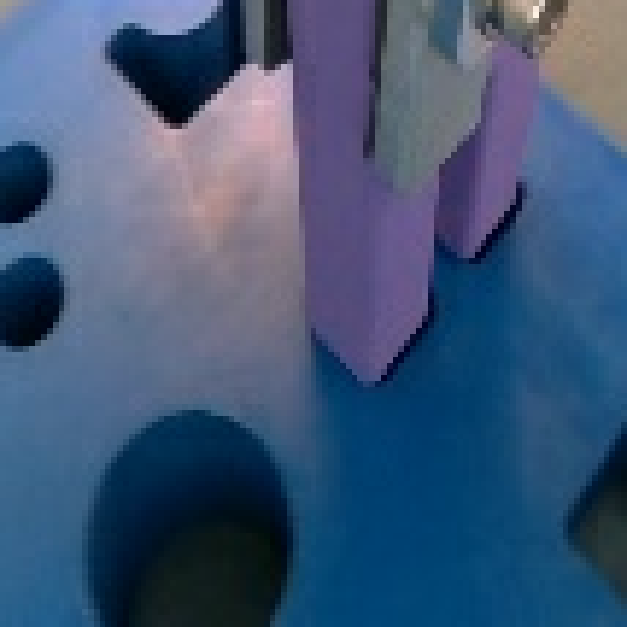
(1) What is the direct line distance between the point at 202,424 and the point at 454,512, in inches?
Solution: Best guess: 2.2 inches.
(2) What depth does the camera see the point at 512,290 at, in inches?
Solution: Around 8.2 inches.
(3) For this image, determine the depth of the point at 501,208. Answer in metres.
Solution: I'd say 0.208 metres.
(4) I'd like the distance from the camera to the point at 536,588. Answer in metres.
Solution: Its depth is about 0.183 metres.
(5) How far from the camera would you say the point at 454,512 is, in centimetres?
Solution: 18.9 centimetres, roughly.
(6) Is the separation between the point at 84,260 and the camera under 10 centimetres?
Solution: Nope
